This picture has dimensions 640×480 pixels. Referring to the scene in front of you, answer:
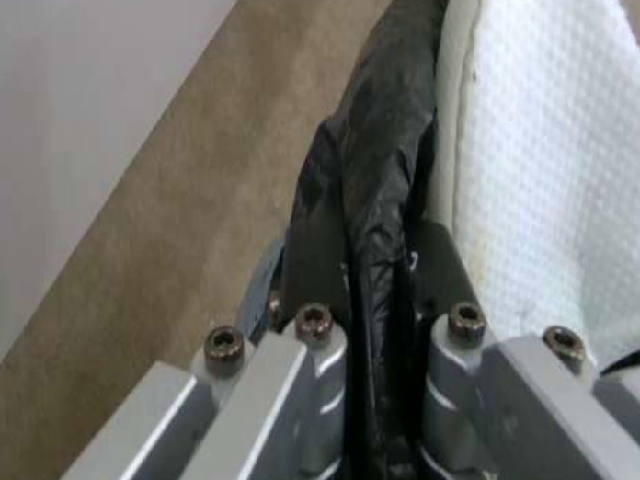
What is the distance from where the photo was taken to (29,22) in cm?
31.9

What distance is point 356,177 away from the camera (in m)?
0.12

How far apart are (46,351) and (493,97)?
0.53m

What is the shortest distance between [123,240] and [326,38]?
0.53 metres

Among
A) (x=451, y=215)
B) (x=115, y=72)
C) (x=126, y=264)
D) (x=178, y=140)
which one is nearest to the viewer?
(x=451, y=215)

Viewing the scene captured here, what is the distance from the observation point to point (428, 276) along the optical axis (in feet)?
0.34

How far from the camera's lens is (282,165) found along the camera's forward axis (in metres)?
0.74

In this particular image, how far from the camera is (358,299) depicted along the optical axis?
0.335ft

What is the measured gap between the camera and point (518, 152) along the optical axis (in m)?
0.13

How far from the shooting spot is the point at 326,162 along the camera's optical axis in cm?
12.6

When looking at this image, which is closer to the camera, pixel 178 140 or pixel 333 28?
pixel 178 140

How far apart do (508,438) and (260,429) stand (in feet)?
0.14

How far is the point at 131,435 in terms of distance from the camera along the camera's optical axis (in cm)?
7.0

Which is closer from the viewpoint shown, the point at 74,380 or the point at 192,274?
the point at 74,380

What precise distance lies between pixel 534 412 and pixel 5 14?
1.161ft

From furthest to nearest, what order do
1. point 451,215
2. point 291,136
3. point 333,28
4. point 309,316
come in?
point 333,28 > point 291,136 > point 451,215 > point 309,316

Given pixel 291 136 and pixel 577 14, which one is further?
pixel 291 136

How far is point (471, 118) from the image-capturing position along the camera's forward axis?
12.1cm

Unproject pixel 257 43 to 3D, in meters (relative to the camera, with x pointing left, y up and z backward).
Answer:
(0.116, 0.275, -0.831)

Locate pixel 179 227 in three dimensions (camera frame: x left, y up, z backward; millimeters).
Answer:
(193, 14, -622)

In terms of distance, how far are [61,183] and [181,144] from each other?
0.23 metres

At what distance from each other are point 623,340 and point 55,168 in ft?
1.55

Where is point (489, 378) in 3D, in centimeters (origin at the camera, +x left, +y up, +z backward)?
(-3.1, -1.9, -8.3)
